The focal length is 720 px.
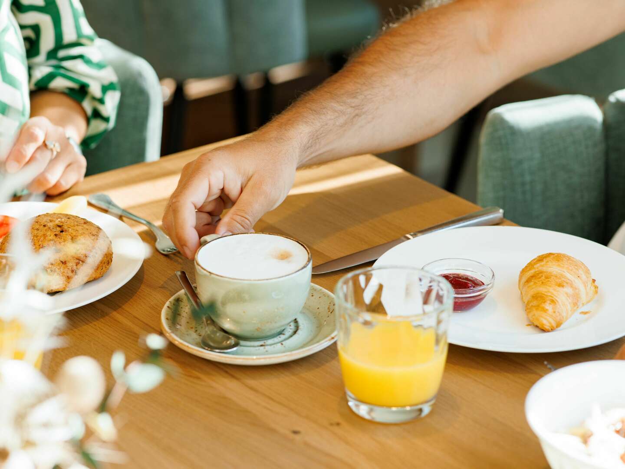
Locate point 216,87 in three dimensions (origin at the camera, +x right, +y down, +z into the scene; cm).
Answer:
(-57, -87, 422)

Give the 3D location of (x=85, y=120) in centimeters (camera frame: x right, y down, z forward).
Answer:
(-45, -22, 142)

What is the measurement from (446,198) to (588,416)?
0.59m

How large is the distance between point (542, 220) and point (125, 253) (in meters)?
1.00

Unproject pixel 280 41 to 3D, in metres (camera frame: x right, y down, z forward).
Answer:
(-0.14, -0.86, 3.20)

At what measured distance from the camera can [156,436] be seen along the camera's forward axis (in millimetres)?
600

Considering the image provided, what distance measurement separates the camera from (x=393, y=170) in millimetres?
1219

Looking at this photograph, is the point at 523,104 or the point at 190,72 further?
the point at 190,72

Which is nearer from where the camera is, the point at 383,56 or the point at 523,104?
the point at 383,56

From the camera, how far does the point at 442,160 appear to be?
341 cm

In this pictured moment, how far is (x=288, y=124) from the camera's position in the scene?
1.04 meters

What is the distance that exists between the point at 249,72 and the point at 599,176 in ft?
6.39

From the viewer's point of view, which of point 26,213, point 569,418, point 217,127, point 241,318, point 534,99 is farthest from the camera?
point 217,127

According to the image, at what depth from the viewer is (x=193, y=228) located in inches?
33.7

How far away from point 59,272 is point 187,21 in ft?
7.79

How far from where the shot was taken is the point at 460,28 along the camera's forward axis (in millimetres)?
1232

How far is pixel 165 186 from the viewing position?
3.78 ft

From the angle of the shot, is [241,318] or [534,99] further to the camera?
[534,99]

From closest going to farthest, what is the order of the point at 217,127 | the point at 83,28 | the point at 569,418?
the point at 569,418 < the point at 83,28 < the point at 217,127

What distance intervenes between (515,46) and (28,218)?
0.84 metres

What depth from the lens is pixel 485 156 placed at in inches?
60.1

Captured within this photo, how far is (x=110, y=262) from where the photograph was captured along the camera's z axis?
83cm

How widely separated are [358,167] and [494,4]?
1.20ft
